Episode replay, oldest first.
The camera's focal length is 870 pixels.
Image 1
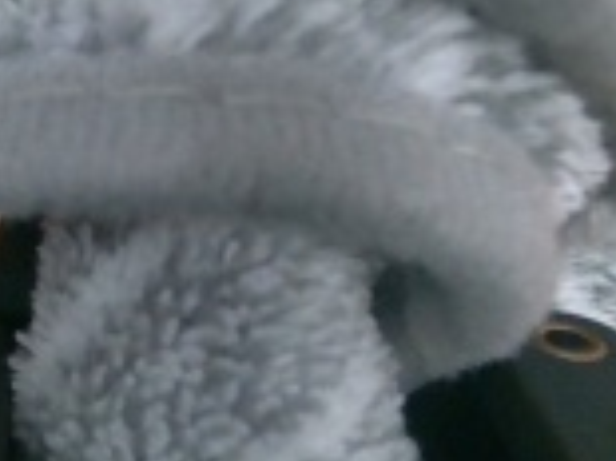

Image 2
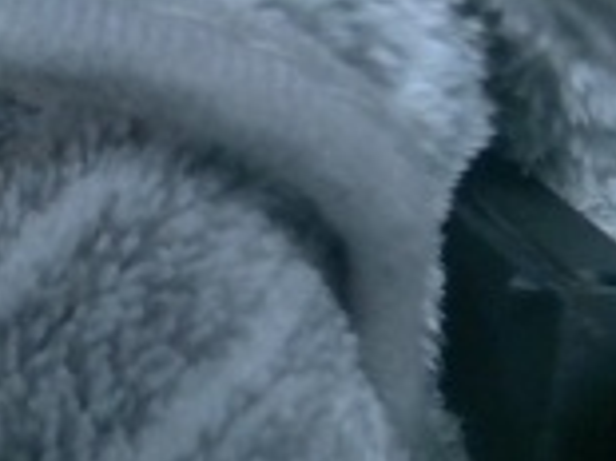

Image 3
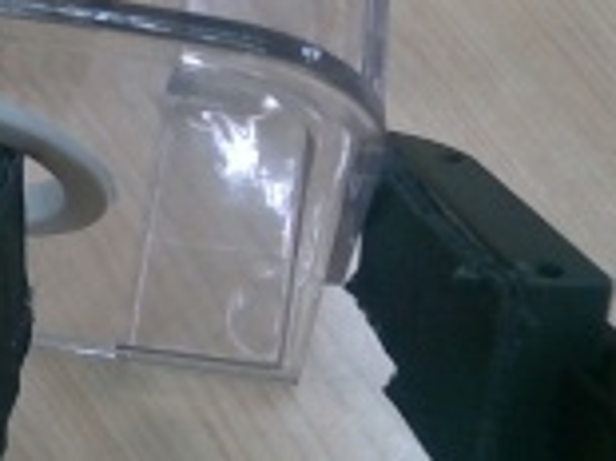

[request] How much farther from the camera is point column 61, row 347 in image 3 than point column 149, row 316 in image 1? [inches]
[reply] 5.6 in.
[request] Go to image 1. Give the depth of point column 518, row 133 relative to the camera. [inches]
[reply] 2.7 in.
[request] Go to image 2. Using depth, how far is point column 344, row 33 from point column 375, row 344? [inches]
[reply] 1.1 in.
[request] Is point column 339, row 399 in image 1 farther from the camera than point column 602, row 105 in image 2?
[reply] No.
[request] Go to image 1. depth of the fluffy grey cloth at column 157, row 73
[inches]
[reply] 2.4 in.
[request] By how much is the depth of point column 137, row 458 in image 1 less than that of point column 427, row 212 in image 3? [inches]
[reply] 1.0 in.
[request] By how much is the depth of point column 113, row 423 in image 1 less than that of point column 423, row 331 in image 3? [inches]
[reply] 1.0 in.
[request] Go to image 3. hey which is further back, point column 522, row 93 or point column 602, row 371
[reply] Point column 522, row 93.
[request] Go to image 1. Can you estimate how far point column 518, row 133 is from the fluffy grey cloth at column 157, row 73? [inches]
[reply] 1.1 in.
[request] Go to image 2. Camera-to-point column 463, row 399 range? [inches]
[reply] 3.4 in.
